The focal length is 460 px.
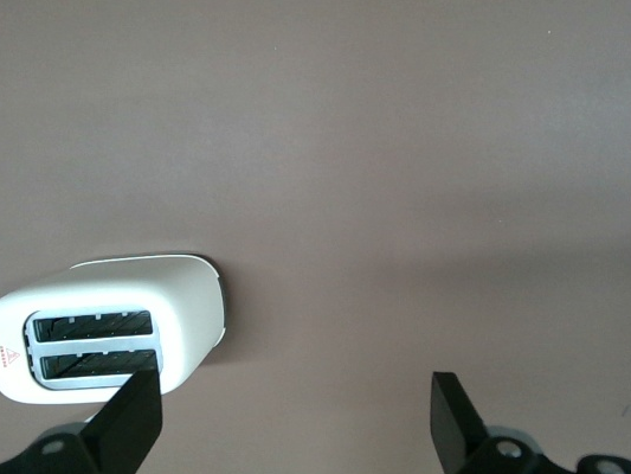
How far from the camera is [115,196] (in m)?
0.620

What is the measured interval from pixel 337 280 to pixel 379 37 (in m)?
0.318

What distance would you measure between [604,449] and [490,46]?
1.846 feet

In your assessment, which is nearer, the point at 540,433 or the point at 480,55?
the point at 480,55

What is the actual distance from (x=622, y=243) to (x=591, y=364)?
0.167 meters

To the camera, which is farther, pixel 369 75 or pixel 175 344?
pixel 369 75

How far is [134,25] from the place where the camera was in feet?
1.929

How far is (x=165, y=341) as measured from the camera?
46.4 centimetres

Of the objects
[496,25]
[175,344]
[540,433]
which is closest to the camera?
[175,344]

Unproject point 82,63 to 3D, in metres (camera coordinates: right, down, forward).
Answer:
(-0.306, -0.228, 0.599)

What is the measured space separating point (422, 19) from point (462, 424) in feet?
1.836

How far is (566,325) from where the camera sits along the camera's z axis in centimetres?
60.5

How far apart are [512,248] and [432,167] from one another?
0.149 meters

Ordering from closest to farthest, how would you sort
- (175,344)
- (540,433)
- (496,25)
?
(175,344)
(496,25)
(540,433)

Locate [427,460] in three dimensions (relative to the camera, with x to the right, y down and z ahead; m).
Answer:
(0.157, 0.311, 0.641)

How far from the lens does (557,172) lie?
580 millimetres

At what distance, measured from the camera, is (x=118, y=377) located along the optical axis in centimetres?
48.1

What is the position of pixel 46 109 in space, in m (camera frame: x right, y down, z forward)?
(-0.358, -0.170, 0.610)

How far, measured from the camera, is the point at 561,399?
619 mm

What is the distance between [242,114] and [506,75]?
1.118 ft

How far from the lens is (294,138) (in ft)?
1.954

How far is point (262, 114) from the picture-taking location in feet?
1.948

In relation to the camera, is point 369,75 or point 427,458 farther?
point 427,458
